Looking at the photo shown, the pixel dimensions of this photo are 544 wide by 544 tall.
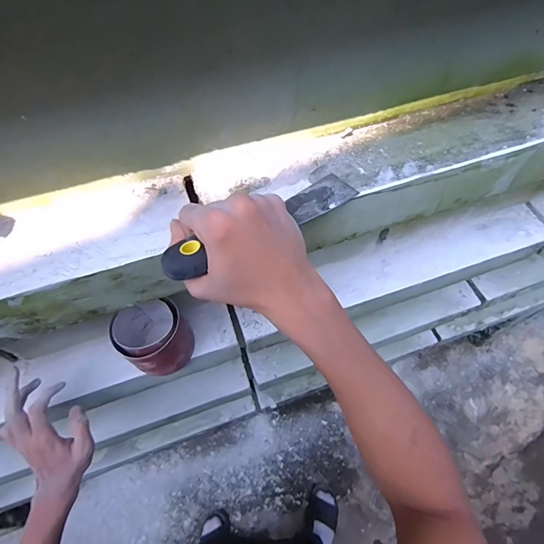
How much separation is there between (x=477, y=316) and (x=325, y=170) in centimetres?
103.7

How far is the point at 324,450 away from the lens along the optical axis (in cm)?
141.5

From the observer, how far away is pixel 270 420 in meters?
1.45

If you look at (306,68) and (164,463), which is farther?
(164,463)

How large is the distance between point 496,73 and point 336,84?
0.20 meters

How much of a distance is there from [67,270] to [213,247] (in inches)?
6.07

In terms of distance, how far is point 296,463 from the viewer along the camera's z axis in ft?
4.58

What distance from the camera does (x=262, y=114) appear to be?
0.33m

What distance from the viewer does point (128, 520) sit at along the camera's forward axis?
1.27m

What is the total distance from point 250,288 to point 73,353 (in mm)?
428

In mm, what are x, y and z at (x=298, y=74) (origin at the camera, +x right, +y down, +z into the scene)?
(24, -179, 316)

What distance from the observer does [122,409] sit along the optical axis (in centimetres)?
78.5

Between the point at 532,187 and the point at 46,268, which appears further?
the point at 532,187

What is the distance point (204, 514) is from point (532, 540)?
1203 mm

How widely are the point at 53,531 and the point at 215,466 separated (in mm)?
1034

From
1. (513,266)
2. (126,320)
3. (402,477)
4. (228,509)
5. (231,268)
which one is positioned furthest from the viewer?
(228,509)

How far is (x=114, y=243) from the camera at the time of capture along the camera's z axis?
0.32 meters

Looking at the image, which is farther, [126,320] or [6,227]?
[126,320]

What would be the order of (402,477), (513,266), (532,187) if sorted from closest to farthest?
(402,477) < (532,187) < (513,266)

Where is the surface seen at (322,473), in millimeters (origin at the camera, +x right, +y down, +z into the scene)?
(202, 800, 1385)

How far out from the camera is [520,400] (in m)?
1.50

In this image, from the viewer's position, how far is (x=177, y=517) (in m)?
1.28

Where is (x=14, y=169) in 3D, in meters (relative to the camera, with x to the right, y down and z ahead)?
(-0.218, -0.087, 0.296)
